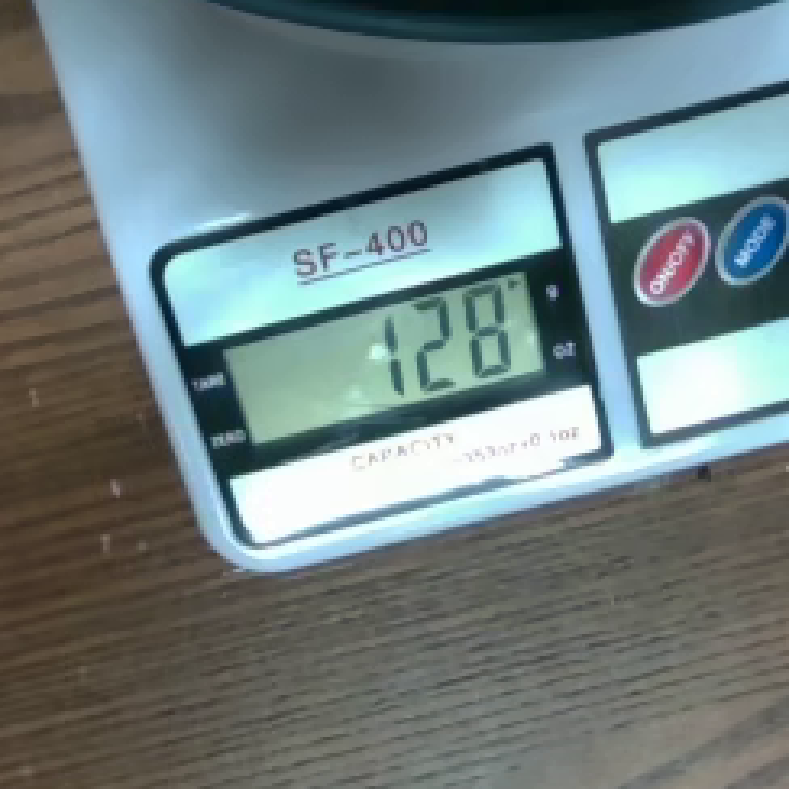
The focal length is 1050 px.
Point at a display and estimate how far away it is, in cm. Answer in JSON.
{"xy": [434, 347], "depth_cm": 18.0}
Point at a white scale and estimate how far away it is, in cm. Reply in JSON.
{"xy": [528, 273], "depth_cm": 17.6}
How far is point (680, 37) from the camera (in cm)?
16.7
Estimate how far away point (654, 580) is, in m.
0.21
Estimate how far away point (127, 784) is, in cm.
21.1
